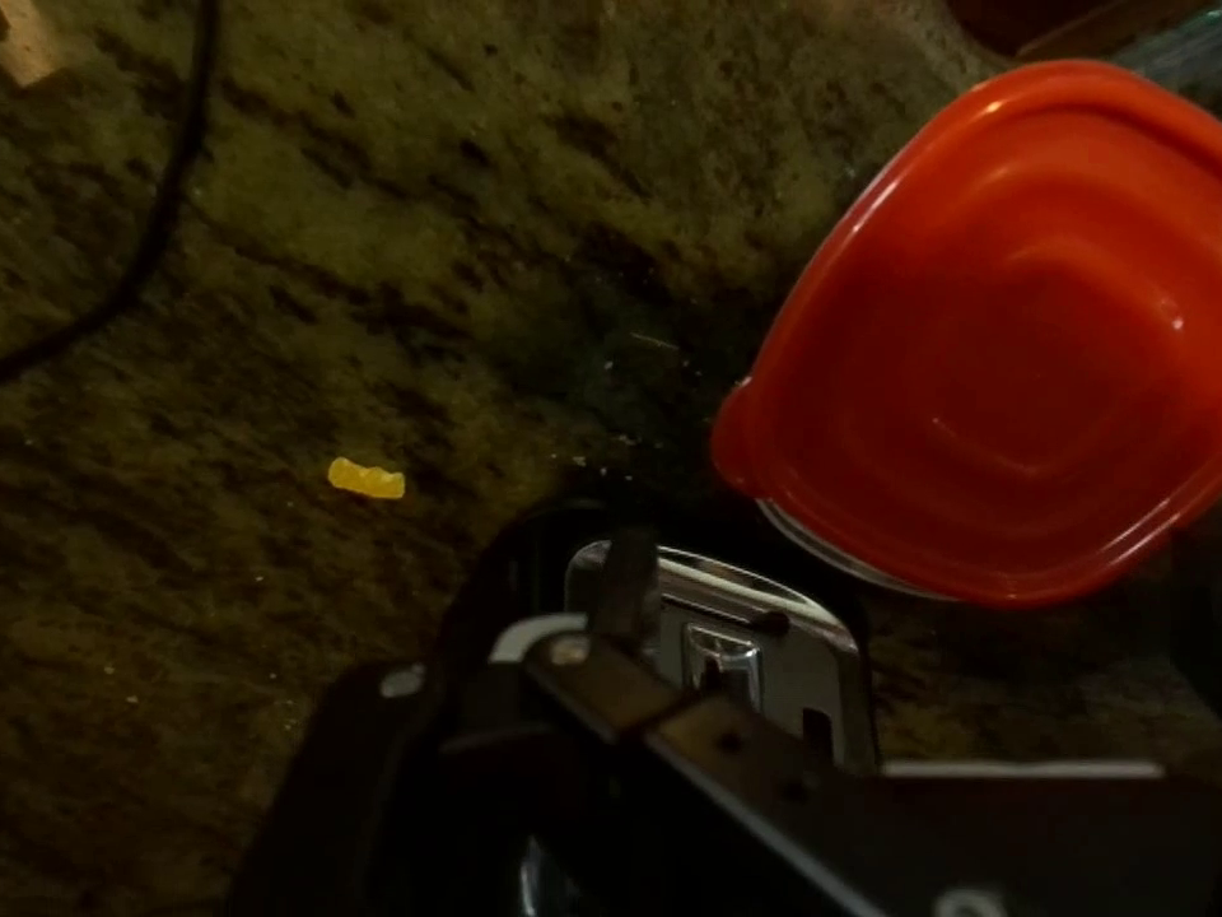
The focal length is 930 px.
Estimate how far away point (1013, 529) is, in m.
0.30
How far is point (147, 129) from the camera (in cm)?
30.1
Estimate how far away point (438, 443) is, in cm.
37.8
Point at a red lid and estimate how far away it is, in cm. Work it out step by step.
Pixel: (1058, 339)
Opposite edges: (883, 570), (1216, 120)
Size in pixels = sqrt((1216 - 883)^2 + (570 - 120)^2) = 560 px
True size: about 15.6 cm
Depth = focal length * true size / size in pixels = 930 * 15.6 / 560 = 25.9 cm
